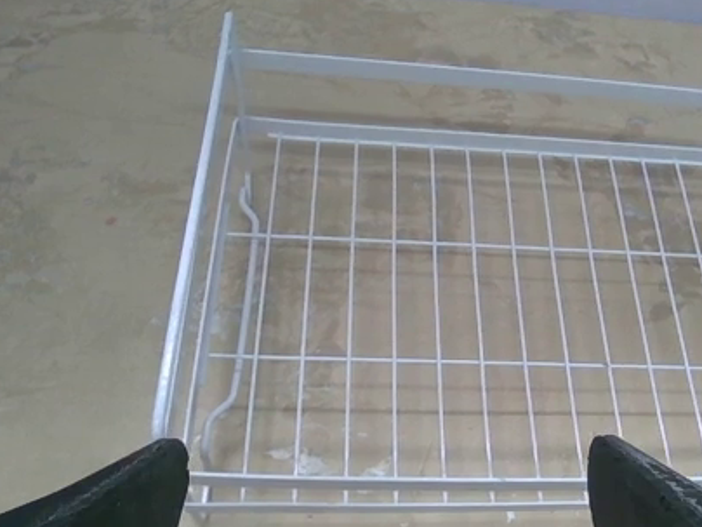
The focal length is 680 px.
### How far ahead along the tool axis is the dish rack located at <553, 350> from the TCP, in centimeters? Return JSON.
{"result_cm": 22.3}

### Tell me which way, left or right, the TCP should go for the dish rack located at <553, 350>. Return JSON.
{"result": "right"}

